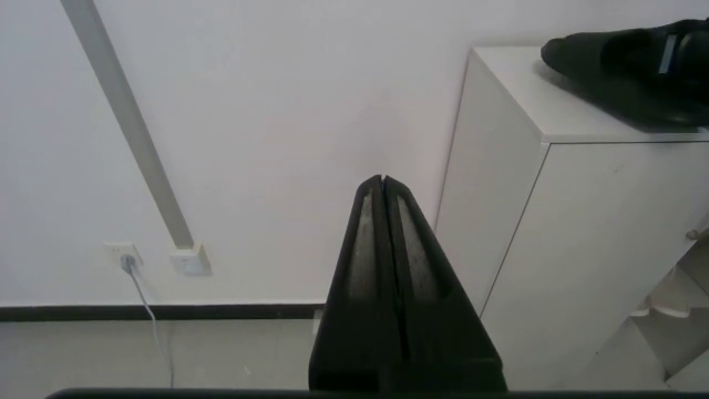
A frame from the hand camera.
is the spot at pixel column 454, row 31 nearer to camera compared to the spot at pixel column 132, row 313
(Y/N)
Y
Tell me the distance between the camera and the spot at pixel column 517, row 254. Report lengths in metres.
0.366
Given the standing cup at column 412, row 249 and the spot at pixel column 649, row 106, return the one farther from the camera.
no standing cup visible
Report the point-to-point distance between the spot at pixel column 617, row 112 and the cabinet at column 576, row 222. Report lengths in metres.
0.105
